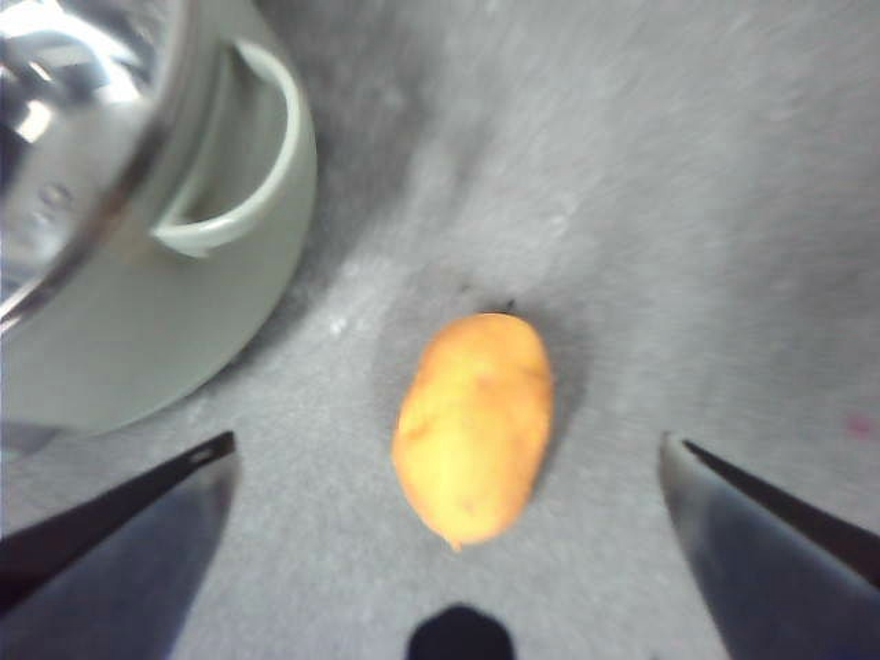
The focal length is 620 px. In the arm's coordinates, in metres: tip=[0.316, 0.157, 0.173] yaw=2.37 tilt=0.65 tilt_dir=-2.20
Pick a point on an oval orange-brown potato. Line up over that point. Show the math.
Oval orange-brown potato: pixel (472, 433)
Going straight down, the gripper lands at: (478, 471)
Gap right in the image ≈ -0.003 m
Gap up in the image ≈ 0.014 m
Image right, in the arm's axes = (cos(yaw), sin(yaw)) = (cos(2.37), sin(2.37)) = (-0.717, 0.697)
Image up, in the arm's axes = (-sin(yaw), cos(yaw)) = (-0.697, -0.717)
Move = gap right * image right + gap up * image up = -0.003 * (-0.717, 0.697) + 0.014 * (-0.697, -0.717) = (-0.008, -0.012) m
Target = tip + move = (0.316, 0.157) + (-0.008, -0.012) = (0.308, 0.145) m
Distance to move = sqrt((-0.008)^2 + (-0.012)^2) = 0.014 m
Lined up before moving (within 0.02 m)? 0.014 < 0.02, so yes
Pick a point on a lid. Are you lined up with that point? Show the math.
Lid: pixel (90, 68)
Going straight down, the gripper lands at: (478, 471)
Gap right in the image ≈ -0.183 m
Gap up in the image ≈ 0.185 m
Image right, in the arm's axes = (cos(yaw), sin(yaw)) = (cos(2.37), sin(2.37)) = (-0.717, 0.697)
Image up, in the arm's axes = (-sin(yaw), cos(yaw)) = (-0.697, -0.717)
Move = gap right * image right + gap up * image up = -0.183 * (-0.717, 0.697) + 0.185 * (-0.697, -0.717) = (0.002, -0.260) m
Target = tip + move = (0.316, 0.157) + (0.002, -0.260) = (0.318, -0.103) m
Distance to move = sqrt(0.002^2 + (-0.260)^2) = 0.260 m
Lined up (within 0.02 m)? 0.260 >= 0.02, so no
